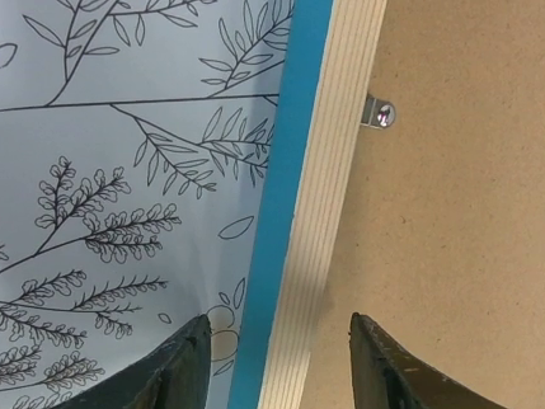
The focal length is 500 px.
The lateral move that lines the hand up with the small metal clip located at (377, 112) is 2.8 centimetres to the right.
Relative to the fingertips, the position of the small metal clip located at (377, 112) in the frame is higher.
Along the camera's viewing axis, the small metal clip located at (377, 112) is 13.9 centimetres out.
